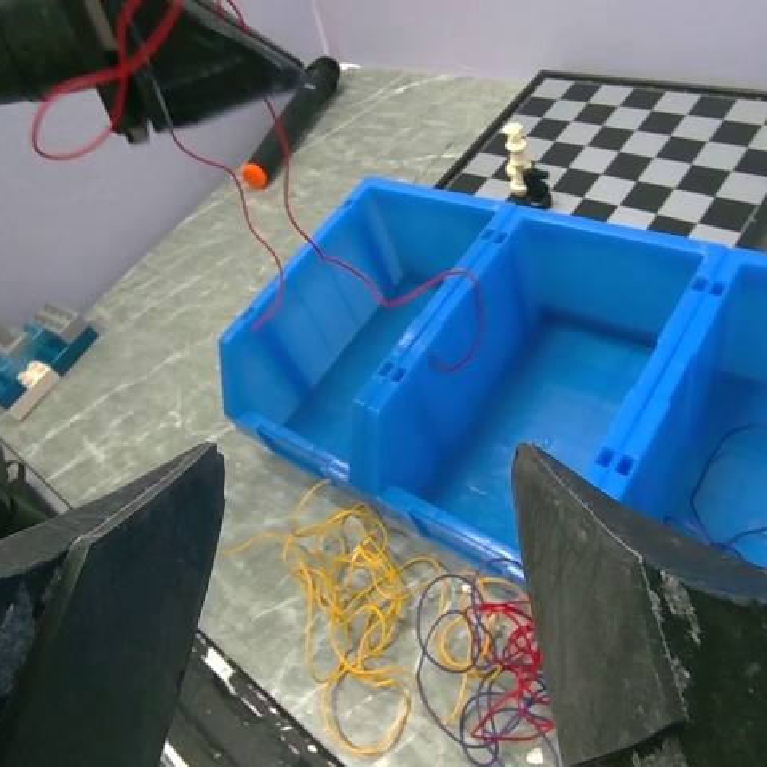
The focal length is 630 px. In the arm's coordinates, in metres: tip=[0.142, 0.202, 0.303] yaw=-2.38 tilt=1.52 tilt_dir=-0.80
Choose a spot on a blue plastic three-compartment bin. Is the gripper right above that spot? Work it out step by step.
Blue plastic three-compartment bin: pixel (702, 376)
Going straight down, the gripper lands at: (536, 696)
Offset right in the image ≈ 0.136 m
Offset up in the image ≈ 0.169 m
Image right, in the arm's axes = (cos(yaw), sin(yaw)) = (cos(-2.38), sin(-2.38)) = (-0.724, -0.690)
Image up, in the arm's axes = (-sin(yaw), cos(yaw)) = (0.690, -0.724)
Move = offset right · image right + offset up · image up = 0.136 · (-0.724, -0.690) + 0.169 · (0.690, -0.724) = (0.018, -0.216) m
Target = tip + move = (0.142, 0.202) + (0.018, -0.216) = (0.160, -0.014) m
Distance to move = √(0.018² + (-0.216)²) = 0.217 m
Lined up (within 0.02 m)? 0.217 ≥ 0.02, so no
